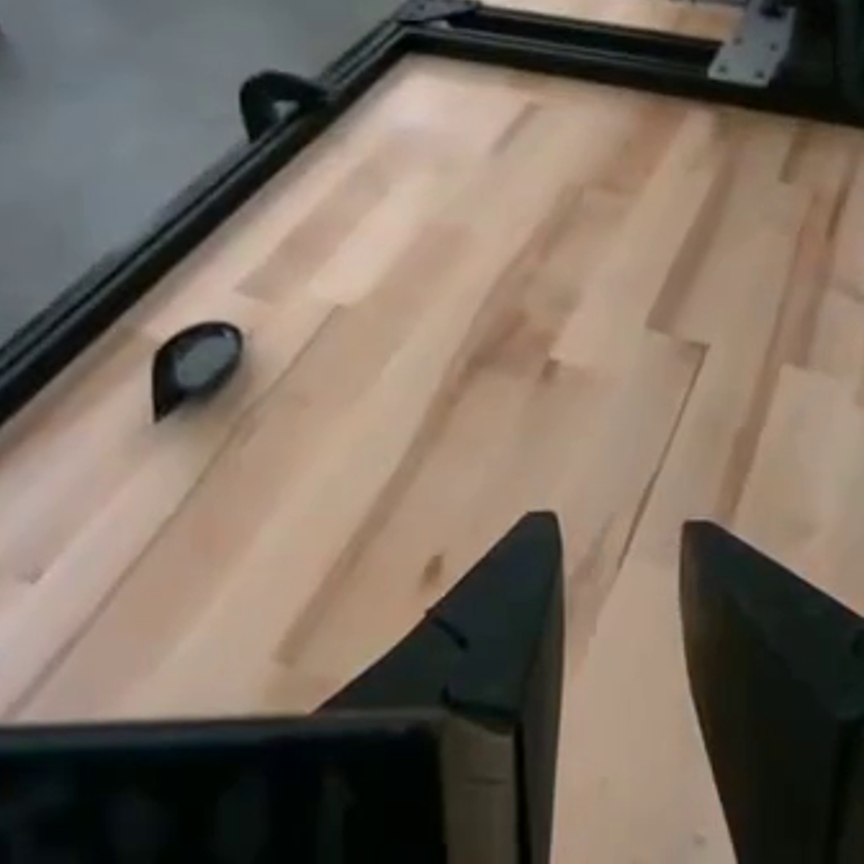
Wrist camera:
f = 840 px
Side of the gripper the teardrop-shaped plate at (196, 361) is on (as seen in the image): left
from the camera's view, the board at (626, 309) is, relative to the teardrop-shaped plate at (196, 361), on the right.
